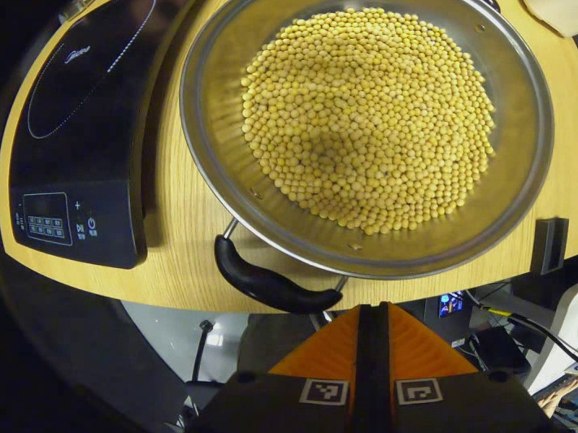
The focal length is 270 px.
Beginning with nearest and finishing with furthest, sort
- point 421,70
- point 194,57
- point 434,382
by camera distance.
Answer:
point 434,382 < point 194,57 < point 421,70

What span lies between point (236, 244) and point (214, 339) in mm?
1093

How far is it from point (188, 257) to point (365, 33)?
0.25 metres

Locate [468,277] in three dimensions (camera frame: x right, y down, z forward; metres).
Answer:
(0.159, 0.069, 0.189)

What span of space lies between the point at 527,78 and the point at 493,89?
0.04 meters

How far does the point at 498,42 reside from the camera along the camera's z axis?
0.364 feet

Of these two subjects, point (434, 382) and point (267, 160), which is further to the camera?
point (267, 160)

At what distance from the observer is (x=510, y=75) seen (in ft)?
0.40

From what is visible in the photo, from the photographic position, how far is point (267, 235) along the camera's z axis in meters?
0.13

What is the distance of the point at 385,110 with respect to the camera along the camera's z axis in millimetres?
167

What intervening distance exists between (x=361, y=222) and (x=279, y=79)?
137 millimetres

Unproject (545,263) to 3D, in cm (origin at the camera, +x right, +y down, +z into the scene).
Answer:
(25.9, 6.8, 16.6)

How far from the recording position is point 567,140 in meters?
0.15

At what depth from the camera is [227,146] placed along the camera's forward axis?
0.16m

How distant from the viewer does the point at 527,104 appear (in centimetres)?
11.8

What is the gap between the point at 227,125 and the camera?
16.1 centimetres

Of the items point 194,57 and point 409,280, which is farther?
point 409,280
